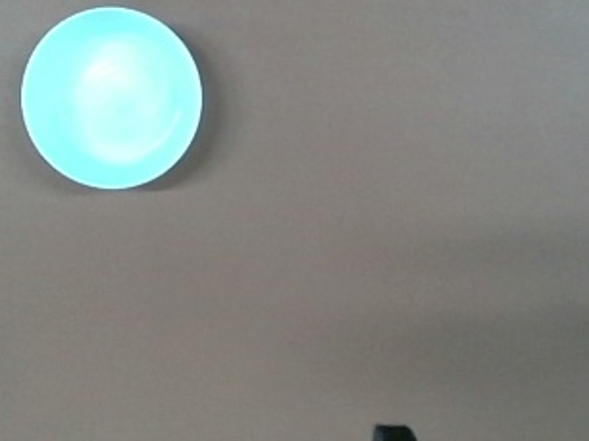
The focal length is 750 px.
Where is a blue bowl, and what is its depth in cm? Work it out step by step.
Pixel: (110, 81)
Edges: (22, 98), (201, 98)
Span in the image = 201 − 22 = 179 px
Actual span ≈ 12.5 cm
Distance from the camera = focal length × actual span ÷ span in the image = 750 × 12.5 ÷ 179 = 52.4 cm
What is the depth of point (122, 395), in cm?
56.0
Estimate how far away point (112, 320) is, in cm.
55.5
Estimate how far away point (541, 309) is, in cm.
54.7
